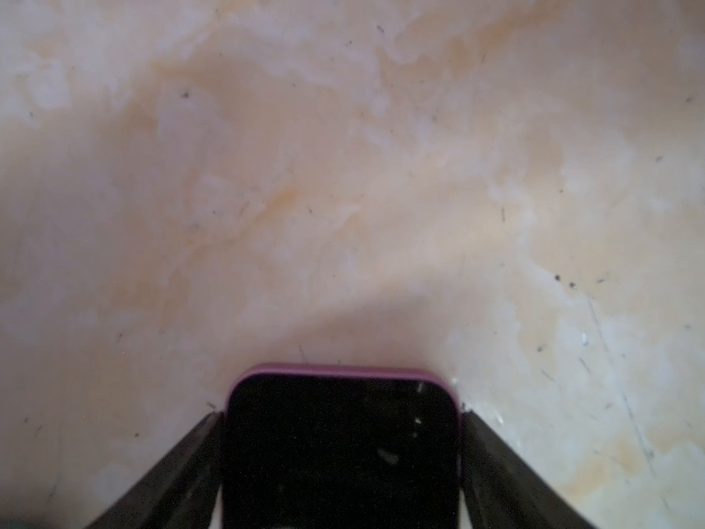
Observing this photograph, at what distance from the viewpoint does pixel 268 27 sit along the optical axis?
0.103 m

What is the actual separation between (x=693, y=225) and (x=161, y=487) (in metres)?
0.175

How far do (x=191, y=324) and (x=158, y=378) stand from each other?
20 millimetres

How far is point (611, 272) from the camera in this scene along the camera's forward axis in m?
0.105

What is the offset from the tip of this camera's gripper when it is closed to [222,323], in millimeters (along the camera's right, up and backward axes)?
(-39, 31, -4)

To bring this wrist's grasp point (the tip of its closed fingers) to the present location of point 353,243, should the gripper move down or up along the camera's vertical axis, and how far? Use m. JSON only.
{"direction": "up", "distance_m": 0.057}

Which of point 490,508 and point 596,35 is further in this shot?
point 596,35

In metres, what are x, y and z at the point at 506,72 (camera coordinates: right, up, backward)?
(0.054, 0.063, -0.107)

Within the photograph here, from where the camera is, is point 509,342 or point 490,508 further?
point 509,342

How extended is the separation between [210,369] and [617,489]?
0.140 m

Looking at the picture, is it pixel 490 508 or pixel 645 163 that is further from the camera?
pixel 645 163

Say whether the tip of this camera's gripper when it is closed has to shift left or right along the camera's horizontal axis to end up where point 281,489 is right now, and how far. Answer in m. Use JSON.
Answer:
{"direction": "left", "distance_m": 0.017}

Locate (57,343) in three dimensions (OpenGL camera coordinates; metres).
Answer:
(-0.099, -0.025, -0.095)

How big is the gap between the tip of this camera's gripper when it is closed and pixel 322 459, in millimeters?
8

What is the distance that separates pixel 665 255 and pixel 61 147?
211 millimetres

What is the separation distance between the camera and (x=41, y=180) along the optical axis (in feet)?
0.319

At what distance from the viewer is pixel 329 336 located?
100mm

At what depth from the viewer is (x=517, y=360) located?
103mm

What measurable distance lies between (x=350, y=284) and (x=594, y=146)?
9.6 cm

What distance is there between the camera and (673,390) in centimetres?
10.5

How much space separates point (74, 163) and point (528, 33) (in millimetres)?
164

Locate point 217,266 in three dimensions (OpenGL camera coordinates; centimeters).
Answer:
(-4.6, -0.1, -9.9)

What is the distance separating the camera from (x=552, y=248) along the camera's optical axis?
0.344 feet

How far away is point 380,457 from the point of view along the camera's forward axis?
9.3cm

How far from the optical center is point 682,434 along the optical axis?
10.4 centimetres
